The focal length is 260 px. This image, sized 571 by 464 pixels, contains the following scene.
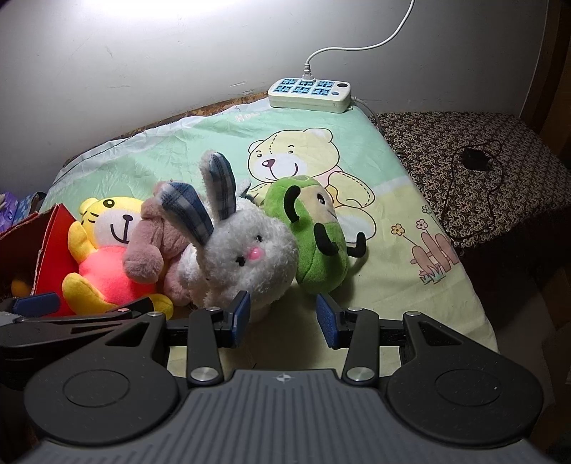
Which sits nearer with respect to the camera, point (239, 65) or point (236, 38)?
point (236, 38)

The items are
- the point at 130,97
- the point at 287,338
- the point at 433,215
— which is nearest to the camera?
the point at 287,338

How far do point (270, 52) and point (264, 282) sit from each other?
0.562 meters

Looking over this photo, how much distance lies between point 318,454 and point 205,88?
0.676m

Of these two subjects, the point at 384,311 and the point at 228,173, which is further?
the point at 384,311

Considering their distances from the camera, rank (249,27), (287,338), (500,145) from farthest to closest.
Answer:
(500,145) > (249,27) > (287,338)

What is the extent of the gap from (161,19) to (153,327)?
0.618 meters

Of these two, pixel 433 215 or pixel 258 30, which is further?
pixel 258 30

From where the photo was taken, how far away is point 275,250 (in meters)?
0.193

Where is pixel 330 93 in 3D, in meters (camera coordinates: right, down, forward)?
(0.091, -0.279, 0.480)

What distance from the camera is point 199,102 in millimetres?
581

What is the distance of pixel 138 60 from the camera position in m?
0.445

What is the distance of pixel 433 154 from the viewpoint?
1.932 ft

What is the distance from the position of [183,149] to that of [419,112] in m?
0.707

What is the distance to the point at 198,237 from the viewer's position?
18.8cm

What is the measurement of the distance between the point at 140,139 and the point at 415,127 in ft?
2.368

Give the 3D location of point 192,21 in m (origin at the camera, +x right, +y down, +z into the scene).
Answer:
(-0.200, -0.452, 0.414)

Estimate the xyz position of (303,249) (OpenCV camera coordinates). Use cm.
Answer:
(1.8, 1.7, 25.2)

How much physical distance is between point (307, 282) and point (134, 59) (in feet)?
1.970

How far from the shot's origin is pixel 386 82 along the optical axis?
630 millimetres

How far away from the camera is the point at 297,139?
44.5cm

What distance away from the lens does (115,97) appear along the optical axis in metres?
0.495

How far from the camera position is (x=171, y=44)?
443mm
